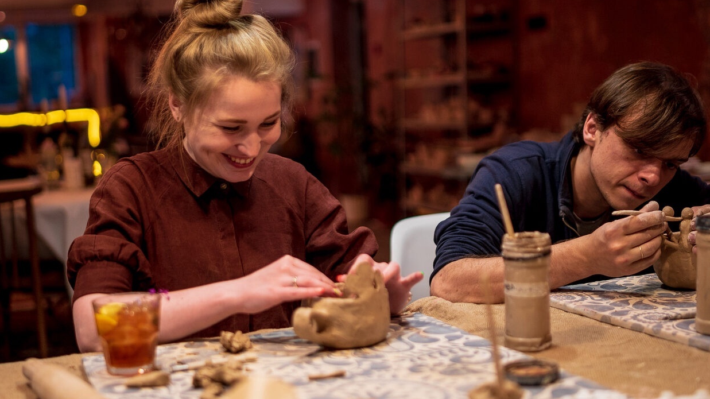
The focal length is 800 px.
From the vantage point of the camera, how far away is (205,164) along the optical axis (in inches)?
61.9

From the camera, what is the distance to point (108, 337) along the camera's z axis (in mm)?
1119

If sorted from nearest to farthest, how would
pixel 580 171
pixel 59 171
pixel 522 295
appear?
pixel 522 295
pixel 580 171
pixel 59 171

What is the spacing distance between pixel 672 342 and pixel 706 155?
3.76m

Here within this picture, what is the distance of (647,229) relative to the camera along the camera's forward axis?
149cm

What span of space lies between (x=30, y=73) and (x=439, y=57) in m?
9.24

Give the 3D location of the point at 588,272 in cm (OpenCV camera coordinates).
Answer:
(45, 14, 155)

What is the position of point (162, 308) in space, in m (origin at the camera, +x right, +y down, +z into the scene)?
(-0.31, 0.17, 1.29)

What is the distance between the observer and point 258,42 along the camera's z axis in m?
1.51

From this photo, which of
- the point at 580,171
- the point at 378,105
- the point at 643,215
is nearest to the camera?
the point at 643,215

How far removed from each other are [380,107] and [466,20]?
2.27 metres

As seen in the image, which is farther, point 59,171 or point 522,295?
point 59,171

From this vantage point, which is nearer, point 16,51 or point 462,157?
point 462,157

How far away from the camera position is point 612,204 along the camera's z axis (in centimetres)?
180

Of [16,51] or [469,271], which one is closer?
[469,271]

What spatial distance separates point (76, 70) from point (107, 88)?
0.91m

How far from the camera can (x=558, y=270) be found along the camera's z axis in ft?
5.15

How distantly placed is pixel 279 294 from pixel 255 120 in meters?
0.36

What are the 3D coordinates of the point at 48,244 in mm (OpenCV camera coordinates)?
(-1508, 220, 3950)

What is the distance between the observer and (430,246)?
2116 millimetres

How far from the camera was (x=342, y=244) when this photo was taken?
1680 millimetres

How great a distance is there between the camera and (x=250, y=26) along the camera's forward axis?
5.10 feet

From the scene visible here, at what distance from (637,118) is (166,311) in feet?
3.41
